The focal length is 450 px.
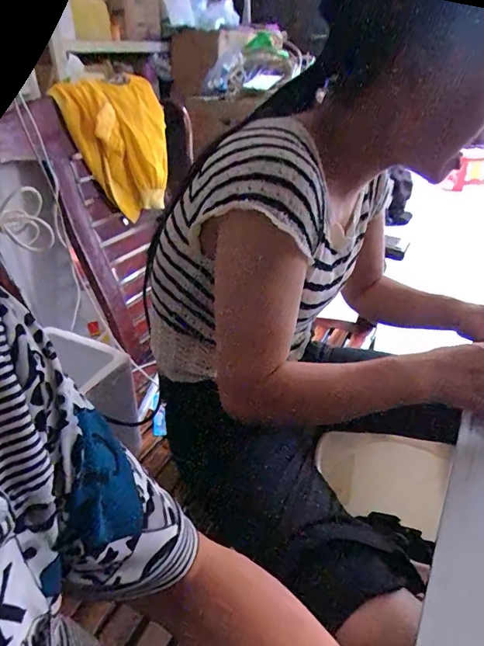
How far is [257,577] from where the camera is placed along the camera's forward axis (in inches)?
11.80

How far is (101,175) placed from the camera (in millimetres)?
961

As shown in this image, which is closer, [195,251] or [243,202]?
[243,202]

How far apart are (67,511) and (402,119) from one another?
0.44 metres

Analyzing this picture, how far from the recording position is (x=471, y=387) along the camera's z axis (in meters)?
0.48

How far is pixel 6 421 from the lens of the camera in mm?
208

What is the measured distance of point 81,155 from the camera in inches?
36.28

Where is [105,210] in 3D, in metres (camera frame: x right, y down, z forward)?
(-0.304, -0.249, 0.988)

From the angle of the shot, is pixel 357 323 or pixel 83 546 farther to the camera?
pixel 357 323

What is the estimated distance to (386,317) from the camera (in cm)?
78.4

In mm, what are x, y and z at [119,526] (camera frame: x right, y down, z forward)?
(-69, 115, 252)

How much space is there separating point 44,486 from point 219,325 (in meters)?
0.35

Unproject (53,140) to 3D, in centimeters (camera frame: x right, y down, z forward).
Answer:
(-37.4, -36.3, 88.6)

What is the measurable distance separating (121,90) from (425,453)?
99.6 centimetres

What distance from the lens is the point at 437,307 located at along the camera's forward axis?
2.185 feet

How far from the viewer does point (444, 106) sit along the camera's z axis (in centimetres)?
32.8

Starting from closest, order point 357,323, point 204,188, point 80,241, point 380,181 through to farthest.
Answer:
point 204,188 < point 380,181 < point 80,241 < point 357,323

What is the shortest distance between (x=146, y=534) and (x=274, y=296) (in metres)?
0.28

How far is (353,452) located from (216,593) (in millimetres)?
582

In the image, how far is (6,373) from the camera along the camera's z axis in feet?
0.69

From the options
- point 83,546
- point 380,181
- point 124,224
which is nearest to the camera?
point 83,546

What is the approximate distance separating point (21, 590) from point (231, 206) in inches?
13.76

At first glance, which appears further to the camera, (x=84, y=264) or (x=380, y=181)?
(x=84, y=264)
